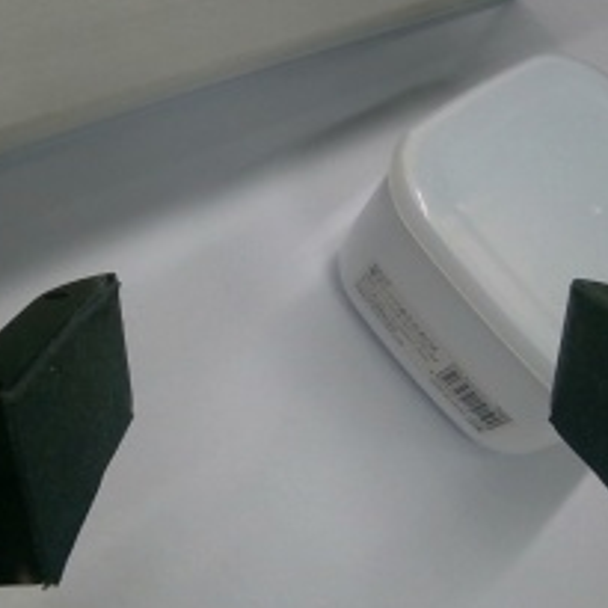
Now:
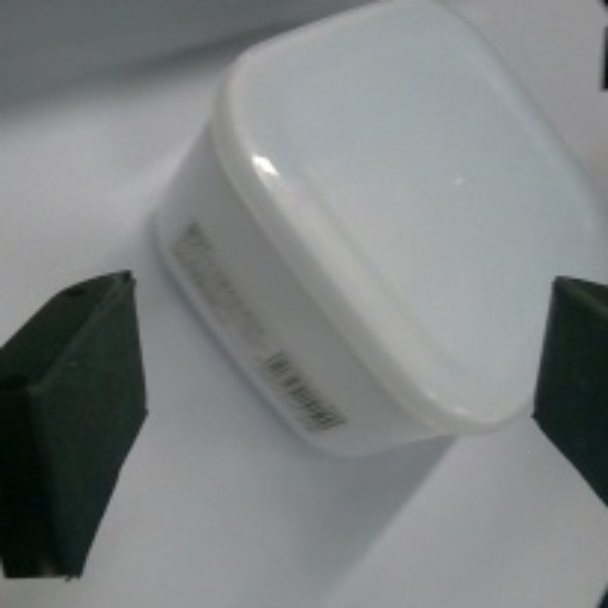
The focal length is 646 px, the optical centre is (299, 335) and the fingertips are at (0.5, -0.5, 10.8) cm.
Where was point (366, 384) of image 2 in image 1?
[528, 386]
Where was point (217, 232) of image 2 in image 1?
[394, 269]
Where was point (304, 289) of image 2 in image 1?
[470, 309]
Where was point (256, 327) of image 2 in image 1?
[430, 345]
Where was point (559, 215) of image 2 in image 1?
out of view
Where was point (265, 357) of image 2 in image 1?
[438, 370]
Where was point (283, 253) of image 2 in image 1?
[452, 280]
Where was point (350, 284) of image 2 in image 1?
[510, 302]
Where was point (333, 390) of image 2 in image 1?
[498, 393]
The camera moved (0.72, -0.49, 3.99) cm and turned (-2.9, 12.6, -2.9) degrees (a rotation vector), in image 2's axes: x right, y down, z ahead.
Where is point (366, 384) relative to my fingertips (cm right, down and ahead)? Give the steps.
Same point in image 1: (528, 386)
Lens distortion: small
Without the rotation = (528, 386) rotated by (2.9, -12.6, 2.9) degrees = (375, 359)
Parallax in y = 359 - 384 = -25 px
Pixels from centre = 359 - 335 = 24 px
Depth = (focal length × move down - pixels from centre × move ahead) / parallax = (646 × (-0.49) - 24 × 3.99) / (-25) = (-316.54 - 95.76) / (-25) = -412.3 / (-25) = 16.5 cm
Right of the camera = (x - centre x) × depth / focal length = (366 - 299) × 16.5 / 646 = 1.7 cm
Down from the camera = (y - centre y) × depth / focal length = (384 - 335) × 16.5 / 646 = 1.3 cm
Offset = (right, down, depth) - fingertips = (1.7, 1.3, 16.5) - (0.5, -0.5, 10.8) = (1.2, 1.8, 5.7) cm
Between the fingers? no
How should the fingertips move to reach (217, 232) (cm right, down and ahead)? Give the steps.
Same point in image 1: (394, 269)
Lens distortion: small
Without the rotation = (394, 269) rotated by (2.9, -12.6, 2.9) degrees = (255, 238)
Parallax in x = 255 - 217 = 38 px
Pixels from centre = 255 - 299 = -44 px
Depth = (focal length × move right - pixels from centre × move ahead) / parallax = (646 × 0.72 - (-44) × 3.99) / 38 = (465.12 - (-175.56)) / 38 = 640.68 / 38 = 16.9 cm
Right of the camera = (x - centre x) × depth / focal length = (217 - 299) × 16.9 / 646 = -2.1 cm
Down from the camera = (y - centre y) × depth / focal length = (232 - 335) × 16.9 / 646 = -2.7 cm
Offset = (right, down, depth) - fingertips = (-2.1, -2.7, 16.9) - (0.5, -0.5, 10.8) = (-2.6, -2.2, 6.1) cm
Between the fingers? no
